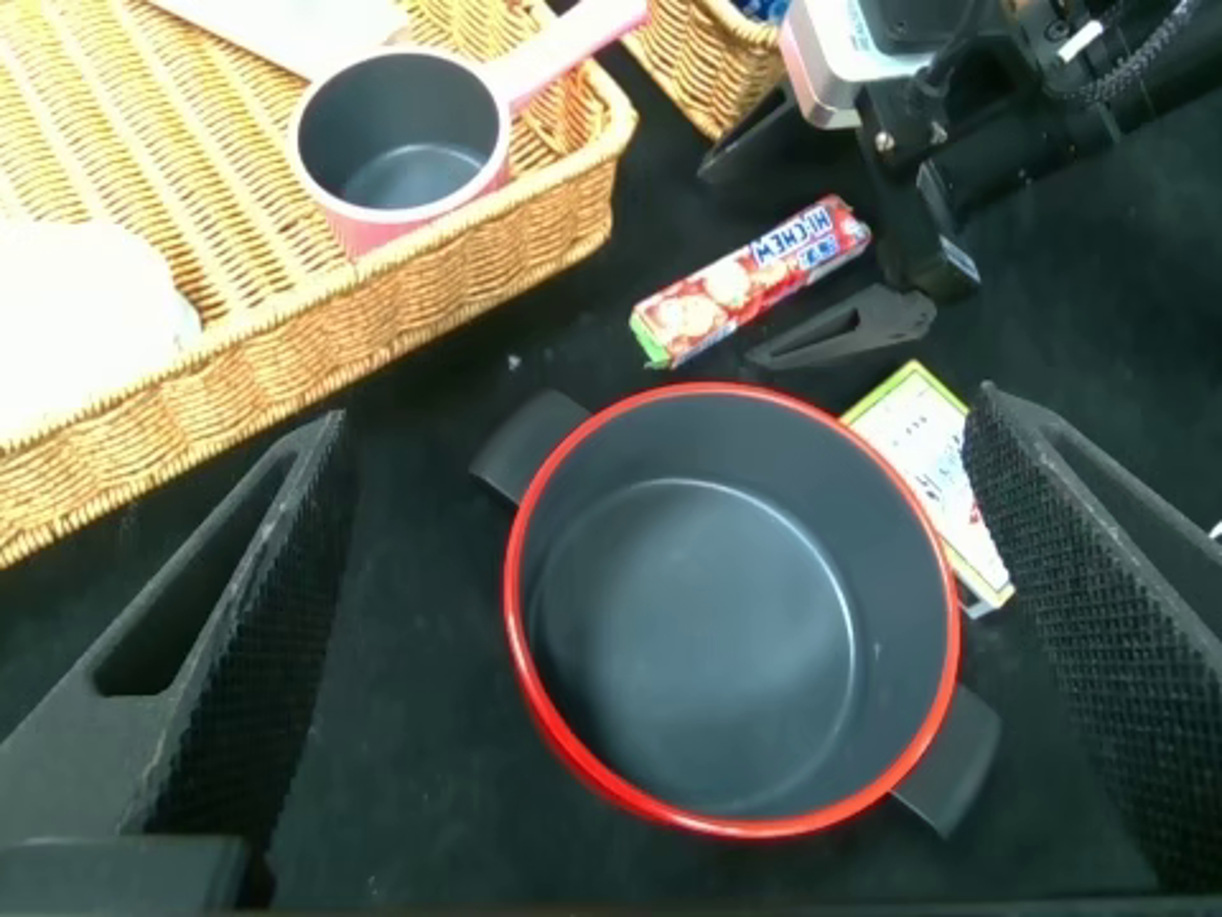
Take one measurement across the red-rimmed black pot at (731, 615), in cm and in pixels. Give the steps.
Physical size ~ 14.5 cm
Edges: (727, 386), (742, 837)
Apparent size = sqrt((742 - 727)**2 + (837 - 386)**2) = 451 px
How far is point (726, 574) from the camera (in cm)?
32.7
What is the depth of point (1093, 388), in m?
0.390
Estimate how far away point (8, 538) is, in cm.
29.1
